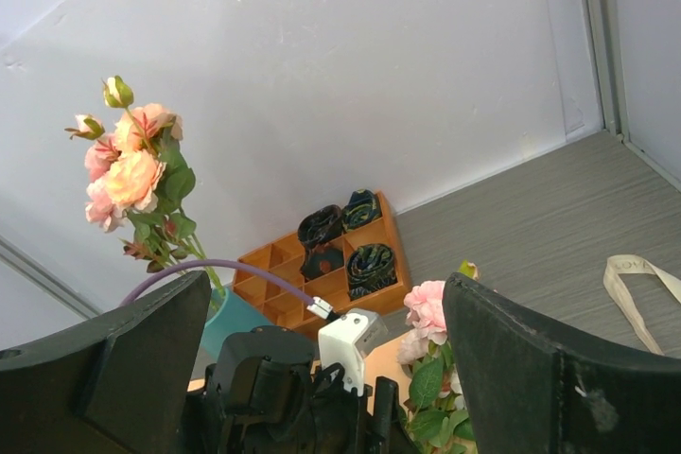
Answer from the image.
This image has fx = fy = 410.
If I widen the canvas only on the side opposite where the rose seen at (136, 170) lies relative to the gripper, do I extend the left or right edge?
right
From the camera's view, to sweep the teal vase seen at (236, 317) away from the gripper, do you sweep to the right?
no
Moving sideways at a steady speed, the teal vase seen at (236, 317) would exit the picture quickest by heading which way, left or right?
left
Where would the rose seen at (136, 170) land, bottom or top, once the image is given a quarter-turn counterclockwise?
bottom
